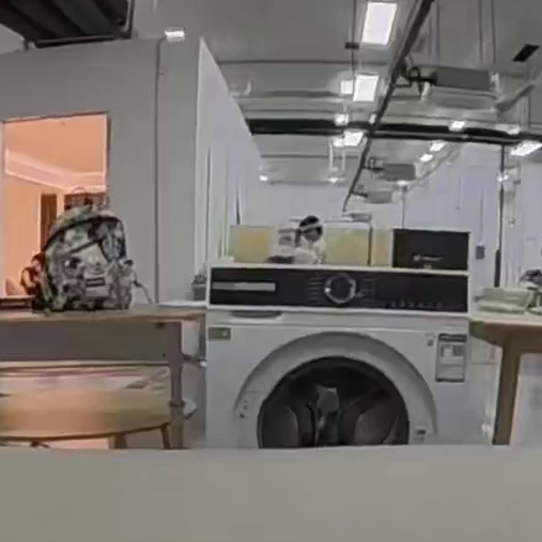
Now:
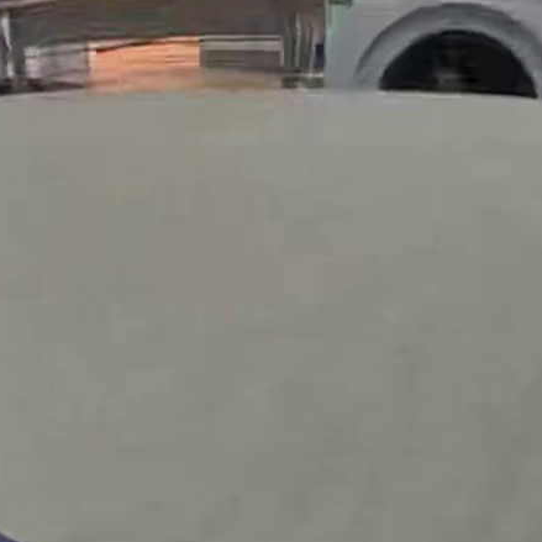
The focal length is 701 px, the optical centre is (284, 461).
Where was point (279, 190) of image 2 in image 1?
out of view
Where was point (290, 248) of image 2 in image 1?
out of view
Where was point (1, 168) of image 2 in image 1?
out of view
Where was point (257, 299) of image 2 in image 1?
out of view
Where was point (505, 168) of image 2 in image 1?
out of view
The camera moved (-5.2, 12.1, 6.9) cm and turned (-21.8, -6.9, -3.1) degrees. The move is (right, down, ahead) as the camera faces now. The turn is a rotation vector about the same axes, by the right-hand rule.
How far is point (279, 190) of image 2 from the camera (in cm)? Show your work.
In image 1: out of view, so can't triangulate
Estimated depth ≈ 44.9 cm
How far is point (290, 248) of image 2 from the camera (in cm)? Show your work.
In image 1: out of view, so can't triangulate
Estimated depth ≈ 36.0 cm
